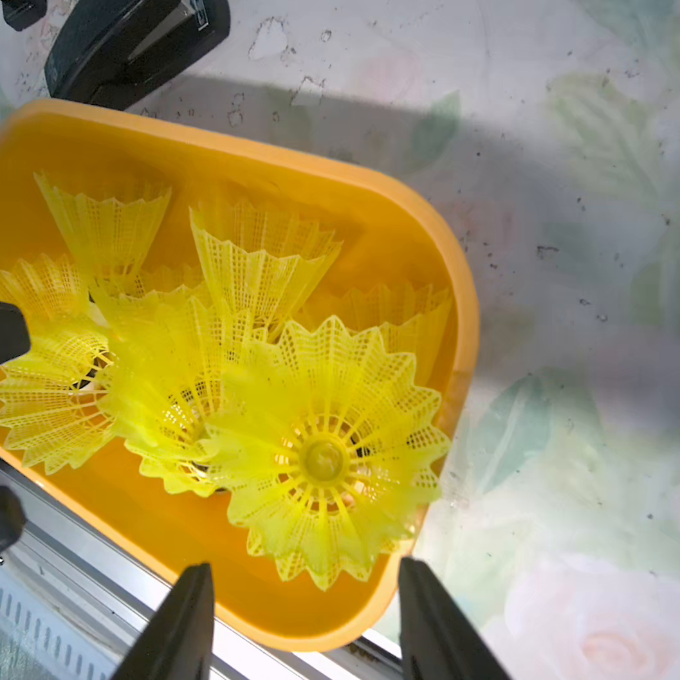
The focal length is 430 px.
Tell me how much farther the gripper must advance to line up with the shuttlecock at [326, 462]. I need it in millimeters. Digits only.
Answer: 42
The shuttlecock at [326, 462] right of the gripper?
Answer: Yes.
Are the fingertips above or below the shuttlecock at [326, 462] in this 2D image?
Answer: Below.
